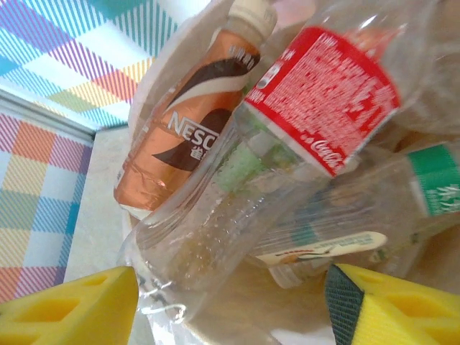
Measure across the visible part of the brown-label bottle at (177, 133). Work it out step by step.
Actual size ≈ 13.4 cm
Edges: (125, 207), (245, 39)
Size in the image = √((245 − 125)² + (207 − 39)²) = 206 px
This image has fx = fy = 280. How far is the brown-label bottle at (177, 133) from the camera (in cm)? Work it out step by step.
Distance from the camera = focal length × actual size / size in the image = 280 × 13.4 / 206 = 18.2 cm
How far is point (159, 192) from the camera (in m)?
0.180
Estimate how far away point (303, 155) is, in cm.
12.7
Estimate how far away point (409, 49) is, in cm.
13.0
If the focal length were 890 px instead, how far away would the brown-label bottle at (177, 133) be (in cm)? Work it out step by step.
Distance from the camera = focal length × actual size / size in the image = 890 × 13.4 / 206 = 57.9 cm
